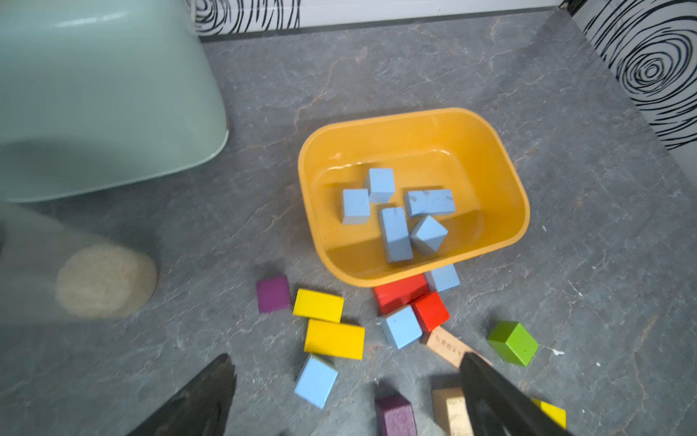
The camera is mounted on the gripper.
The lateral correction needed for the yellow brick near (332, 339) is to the left.
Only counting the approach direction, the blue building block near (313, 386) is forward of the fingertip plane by 6.9 cm.
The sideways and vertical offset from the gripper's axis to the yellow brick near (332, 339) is 1.4 cm to the left and 12.5 cm down.
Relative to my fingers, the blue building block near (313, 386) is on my left.
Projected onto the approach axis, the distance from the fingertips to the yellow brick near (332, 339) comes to 10.7 cm.
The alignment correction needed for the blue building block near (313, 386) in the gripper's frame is 3.0 cm to the left and 13.5 cm down.
